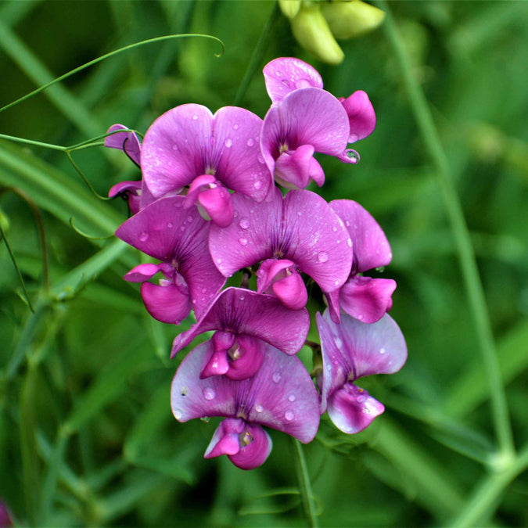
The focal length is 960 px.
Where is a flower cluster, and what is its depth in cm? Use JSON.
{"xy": [274, 255], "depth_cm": 15.5}
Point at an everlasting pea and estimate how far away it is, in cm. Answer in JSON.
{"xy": [247, 404], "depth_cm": 15.9}
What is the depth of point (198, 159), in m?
0.152
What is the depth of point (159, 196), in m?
0.151
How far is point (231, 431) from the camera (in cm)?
15.7
